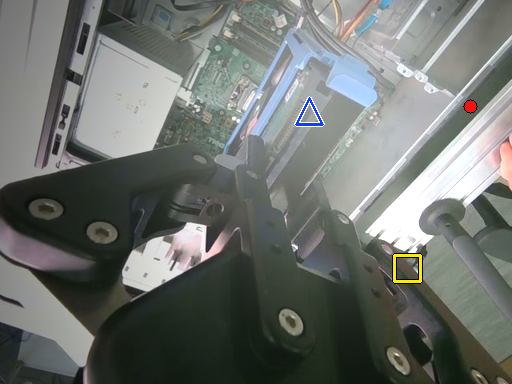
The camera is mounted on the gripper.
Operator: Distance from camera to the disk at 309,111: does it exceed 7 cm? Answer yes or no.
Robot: Yes
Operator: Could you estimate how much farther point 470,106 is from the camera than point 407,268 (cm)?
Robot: 17.9 cm
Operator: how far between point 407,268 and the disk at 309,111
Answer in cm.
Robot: 7.1 cm
